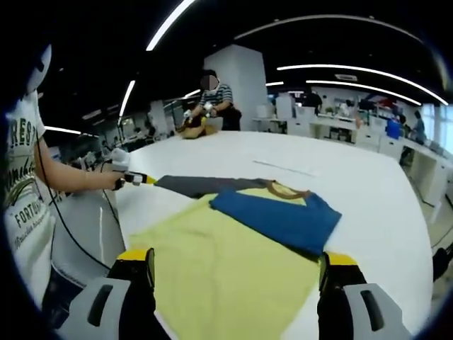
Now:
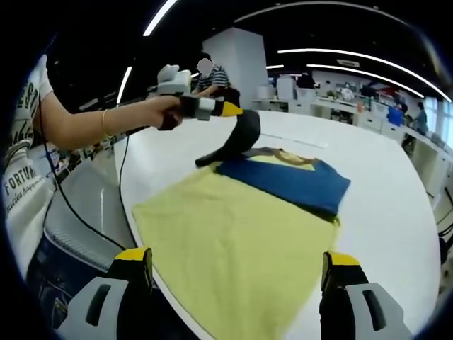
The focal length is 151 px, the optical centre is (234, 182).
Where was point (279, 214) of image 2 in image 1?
[265, 255]
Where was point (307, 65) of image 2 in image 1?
[306, 81]
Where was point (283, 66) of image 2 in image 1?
[283, 83]
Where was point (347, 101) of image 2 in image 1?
[346, 116]
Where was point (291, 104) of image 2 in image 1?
[290, 123]
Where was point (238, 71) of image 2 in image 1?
[238, 90]
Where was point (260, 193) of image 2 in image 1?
[249, 231]
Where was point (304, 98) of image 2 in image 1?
[303, 117]
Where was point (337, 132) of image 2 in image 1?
[334, 156]
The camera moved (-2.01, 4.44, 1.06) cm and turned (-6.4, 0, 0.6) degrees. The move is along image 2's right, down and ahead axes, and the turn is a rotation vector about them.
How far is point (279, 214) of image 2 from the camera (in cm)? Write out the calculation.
In image 1: (265, 255)
Lens distortion: too large to triangulate
Depth by eye ≈ 24.0 cm
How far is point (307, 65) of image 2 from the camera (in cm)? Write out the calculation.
In image 1: (306, 81)
Lens distortion: too large to triangulate
Depth by eye ≈ 408.5 cm
